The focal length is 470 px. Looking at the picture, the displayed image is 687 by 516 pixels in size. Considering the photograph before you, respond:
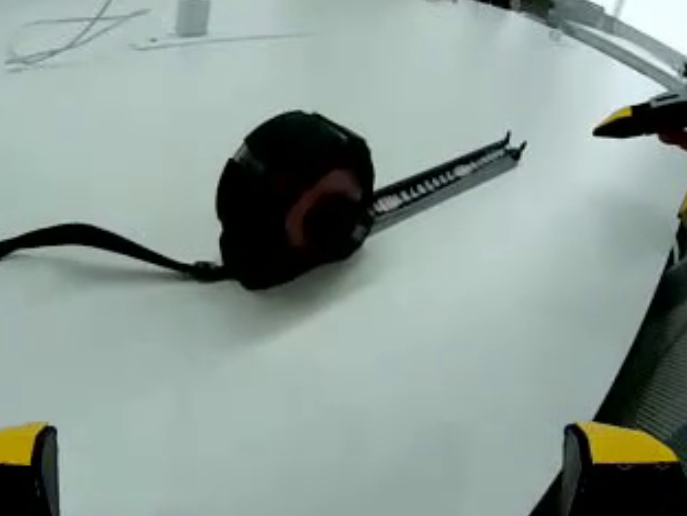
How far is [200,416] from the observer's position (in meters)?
0.184

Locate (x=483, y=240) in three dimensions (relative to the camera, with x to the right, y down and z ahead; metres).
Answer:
(0.103, -0.012, 0.330)

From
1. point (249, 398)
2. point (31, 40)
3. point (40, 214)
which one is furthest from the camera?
point (31, 40)

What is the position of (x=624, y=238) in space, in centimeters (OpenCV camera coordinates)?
(26.7, -1.3, 38.3)

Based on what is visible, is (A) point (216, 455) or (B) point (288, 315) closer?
(A) point (216, 455)

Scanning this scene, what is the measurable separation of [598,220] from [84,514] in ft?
1.472

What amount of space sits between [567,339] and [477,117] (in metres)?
0.340

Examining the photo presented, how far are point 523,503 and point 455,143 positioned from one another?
1.158ft

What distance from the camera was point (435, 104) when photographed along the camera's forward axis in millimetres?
525

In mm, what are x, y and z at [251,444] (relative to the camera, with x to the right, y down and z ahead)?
(-37, 78, 180)

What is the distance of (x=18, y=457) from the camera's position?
6.8cm

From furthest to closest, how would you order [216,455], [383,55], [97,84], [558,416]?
[383,55] → [97,84] → [558,416] → [216,455]

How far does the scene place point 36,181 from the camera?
0.269m

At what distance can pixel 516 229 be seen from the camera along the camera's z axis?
350 mm

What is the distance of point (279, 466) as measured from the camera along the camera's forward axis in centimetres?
17.5

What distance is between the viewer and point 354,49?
0.641 meters

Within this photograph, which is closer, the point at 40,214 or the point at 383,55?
the point at 40,214

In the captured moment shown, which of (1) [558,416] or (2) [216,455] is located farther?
(1) [558,416]

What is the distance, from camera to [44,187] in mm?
266

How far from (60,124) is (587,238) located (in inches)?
18.31

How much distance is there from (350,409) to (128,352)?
10.5 centimetres

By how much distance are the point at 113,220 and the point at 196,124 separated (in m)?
0.145

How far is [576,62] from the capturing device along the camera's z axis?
1096 millimetres
